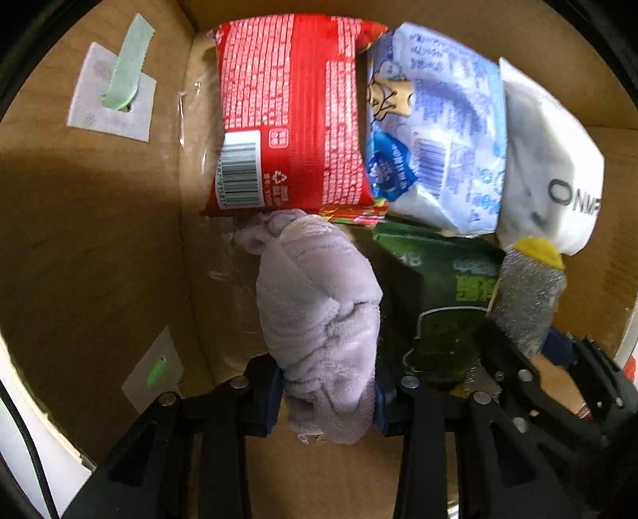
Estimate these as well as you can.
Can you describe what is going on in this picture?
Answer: A camera looks down into a brown box holding several packets, including red, blue-and-white, white and dark green ones, along with a rolled pale purple cloth. Black gripper parts reach in from the bottom edge, close to the cloth. White patches with bits of green on them are stuck to the box's left wall.
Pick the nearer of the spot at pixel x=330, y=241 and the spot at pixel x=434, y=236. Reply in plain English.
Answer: The spot at pixel x=330, y=241 is closer.
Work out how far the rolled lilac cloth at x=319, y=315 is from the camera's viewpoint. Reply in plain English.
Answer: It's roughly 8.2cm from the lens.
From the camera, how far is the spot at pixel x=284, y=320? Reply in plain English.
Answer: Its depth is about 8.5cm.
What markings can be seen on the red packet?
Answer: It has rows of small white printed text and a barcode on a pale panel.
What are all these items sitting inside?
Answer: They are inside a brown cardboard box.
